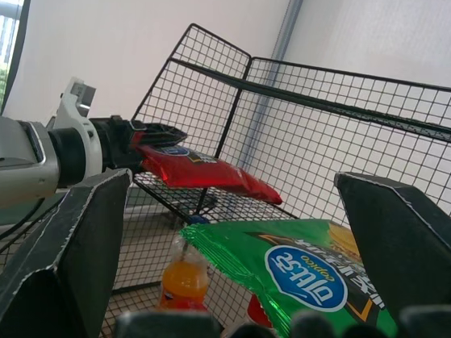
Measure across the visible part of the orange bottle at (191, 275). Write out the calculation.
Physical size ≈ 5.2 cm
Edge pixels: (164, 272), (207, 278)
Size in pixels = √((207 − 164)² + (278 − 272)²) = 43 px
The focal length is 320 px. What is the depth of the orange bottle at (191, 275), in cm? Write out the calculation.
Distance from the camera = focal length × physical size / size in pixels = 320 × 5.2 / 43 = 38.7 cm
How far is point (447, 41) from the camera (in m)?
0.616
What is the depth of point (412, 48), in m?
0.659
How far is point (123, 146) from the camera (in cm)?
26.9
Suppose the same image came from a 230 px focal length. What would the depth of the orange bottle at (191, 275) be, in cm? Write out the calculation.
Distance from the camera = focal length × physical size / size in pixels = 230 × 5.2 / 43 = 27.8 cm
